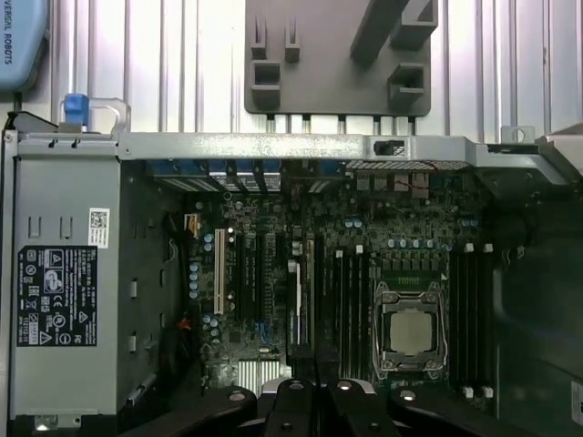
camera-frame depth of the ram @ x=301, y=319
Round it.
~31 cm

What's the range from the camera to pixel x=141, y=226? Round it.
~27 cm

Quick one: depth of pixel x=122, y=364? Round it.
~24 cm

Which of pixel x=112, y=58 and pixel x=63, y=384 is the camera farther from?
pixel x=112, y=58

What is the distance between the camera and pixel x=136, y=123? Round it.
~40 cm

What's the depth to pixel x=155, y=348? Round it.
~30 cm

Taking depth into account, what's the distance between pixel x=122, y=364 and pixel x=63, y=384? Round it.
~4 cm

